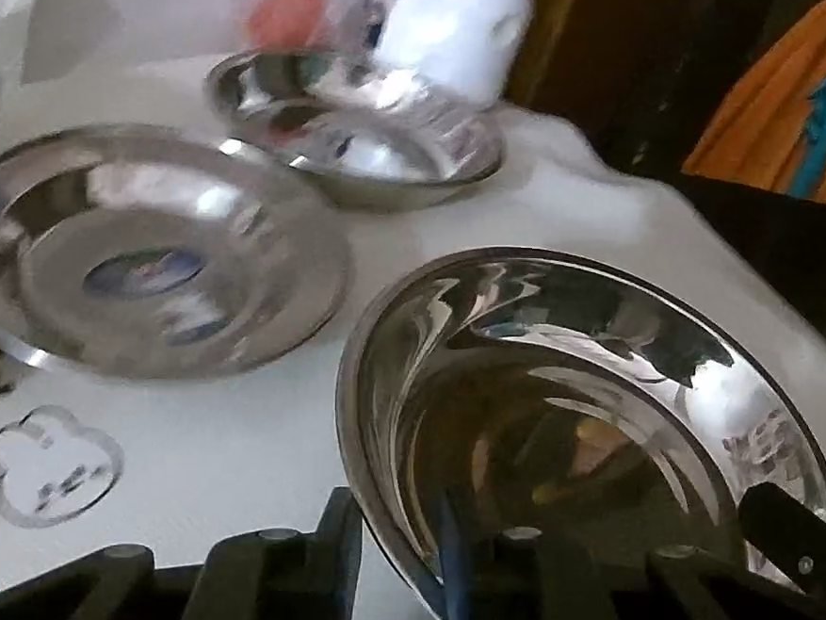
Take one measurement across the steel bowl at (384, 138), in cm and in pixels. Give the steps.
True span ≈ 15.2 cm
Edge pixels: (212, 100), (499, 166)
Span in pixels = √((499 − 212)² + (166 − 100)²) = 294 px
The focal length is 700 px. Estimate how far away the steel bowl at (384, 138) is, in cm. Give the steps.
Distance from the camera = focal length × true span / span in pixels = 700 × 15.2 / 294 = 36.2 cm
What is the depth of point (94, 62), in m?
0.385
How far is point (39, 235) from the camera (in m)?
0.255
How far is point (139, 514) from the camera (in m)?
0.188
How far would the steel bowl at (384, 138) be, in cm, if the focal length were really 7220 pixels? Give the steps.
Distance from the camera = focal length × true span / span in pixels = 7220 × 15.2 / 294 = 373.3 cm
